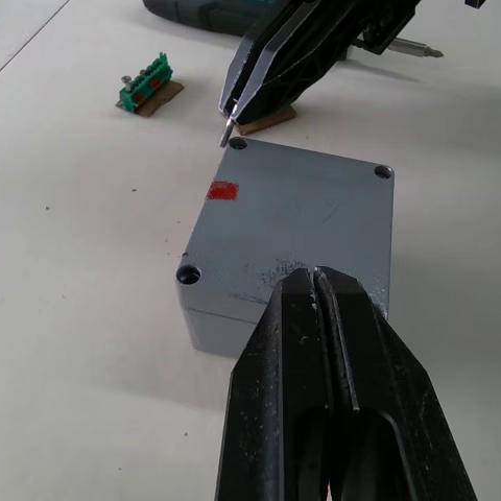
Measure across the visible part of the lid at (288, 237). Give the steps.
Real size ≈ 7.2 cm
Edge pixels: (197, 220), (390, 256)
Size in the image = √((390 - 197)² + (256 - 220)²) = 196 px
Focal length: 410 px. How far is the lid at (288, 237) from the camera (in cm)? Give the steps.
Distance = focal length · real size / size in the image = 410 · 7.2 / 196 = 15.1 cm
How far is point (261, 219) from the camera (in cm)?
15.6
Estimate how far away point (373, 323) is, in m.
0.070
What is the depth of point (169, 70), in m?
0.282
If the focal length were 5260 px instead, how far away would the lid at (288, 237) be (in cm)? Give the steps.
Distance = focal length · real size / size in the image = 5260 · 7.2 / 196 = 193.2 cm
